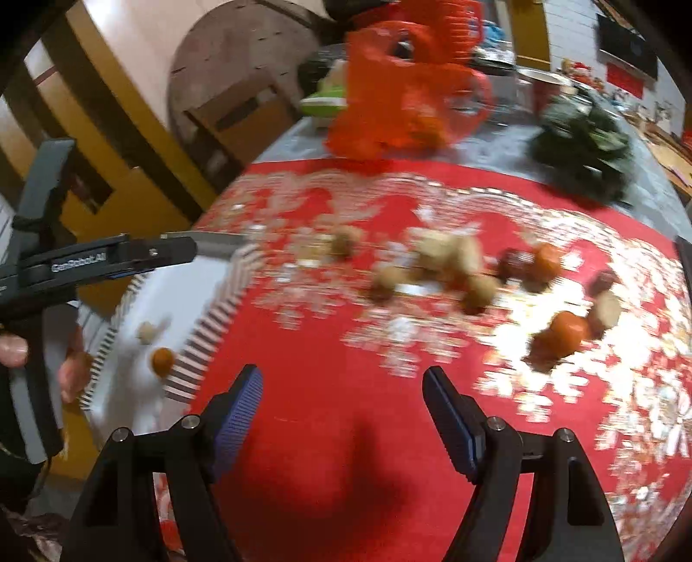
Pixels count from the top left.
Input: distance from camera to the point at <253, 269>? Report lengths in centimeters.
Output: About 27.0 cm from the camera.
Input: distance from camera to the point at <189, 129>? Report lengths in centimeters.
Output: About 65.9 cm from the camera.
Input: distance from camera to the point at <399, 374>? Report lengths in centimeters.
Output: About 18.2 cm from the camera.
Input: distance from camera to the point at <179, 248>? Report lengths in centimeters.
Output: About 15.1 cm from the camera.
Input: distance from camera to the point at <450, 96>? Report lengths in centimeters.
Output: About 26.7 cm from the camera.
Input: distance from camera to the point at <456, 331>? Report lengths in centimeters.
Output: About 18.4 cm from the camera.
